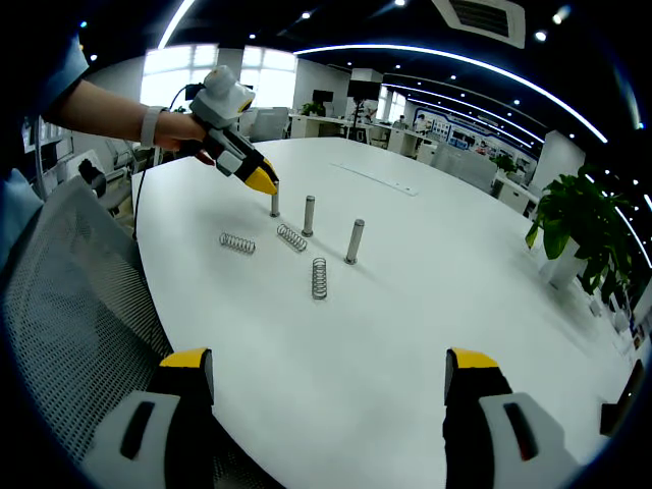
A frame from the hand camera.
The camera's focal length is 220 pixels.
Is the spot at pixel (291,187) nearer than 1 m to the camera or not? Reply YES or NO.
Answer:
YES.
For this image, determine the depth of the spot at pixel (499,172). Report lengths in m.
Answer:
2.134 m.
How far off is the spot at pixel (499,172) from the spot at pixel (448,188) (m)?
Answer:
2.544 m.
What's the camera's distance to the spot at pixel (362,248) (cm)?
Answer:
30.8 cm.
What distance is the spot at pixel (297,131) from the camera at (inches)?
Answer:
140.1 in.
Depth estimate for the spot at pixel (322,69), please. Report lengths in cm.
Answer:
437.1 cm.
